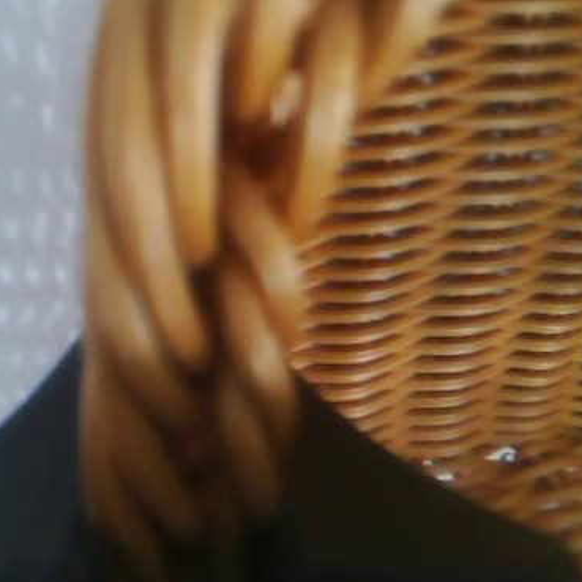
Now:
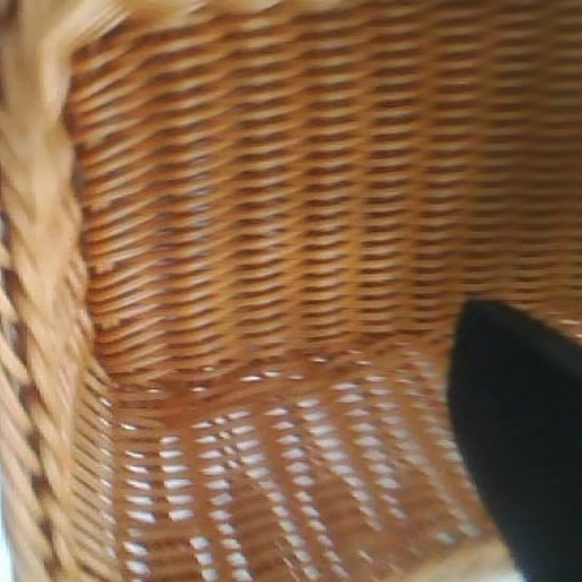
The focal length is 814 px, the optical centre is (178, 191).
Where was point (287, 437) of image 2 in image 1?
hidden
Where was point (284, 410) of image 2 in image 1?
hidden
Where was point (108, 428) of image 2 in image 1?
hidden
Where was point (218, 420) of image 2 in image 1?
hidden
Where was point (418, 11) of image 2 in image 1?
out of view
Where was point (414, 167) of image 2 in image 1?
out of view
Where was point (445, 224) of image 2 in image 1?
out of view
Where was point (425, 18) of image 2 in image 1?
out of view
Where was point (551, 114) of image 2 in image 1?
out of view
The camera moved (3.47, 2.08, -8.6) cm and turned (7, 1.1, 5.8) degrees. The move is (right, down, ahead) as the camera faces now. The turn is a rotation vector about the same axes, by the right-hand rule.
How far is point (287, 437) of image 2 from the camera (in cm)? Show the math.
Same point in image 1: hidden, so can't triangulate
Depth ≈ 26.2 cm
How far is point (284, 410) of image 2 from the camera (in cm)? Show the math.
Same point in image 1: hidden, so can't triangulate
Depth ≈ 26.8 cm
